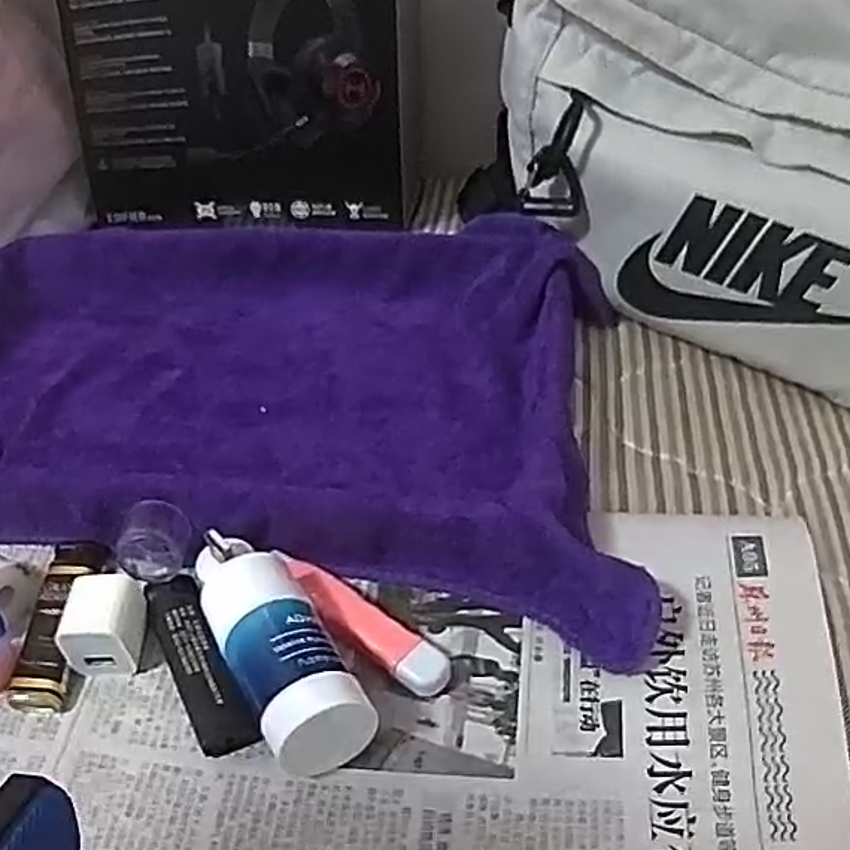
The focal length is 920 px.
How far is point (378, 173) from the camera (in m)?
0.521
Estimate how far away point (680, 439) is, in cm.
41.1
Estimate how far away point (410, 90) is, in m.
0.512
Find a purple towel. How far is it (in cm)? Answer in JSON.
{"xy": [345, 400], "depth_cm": 42.3}
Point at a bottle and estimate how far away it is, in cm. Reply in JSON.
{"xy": [287, 668], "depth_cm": 28.2}
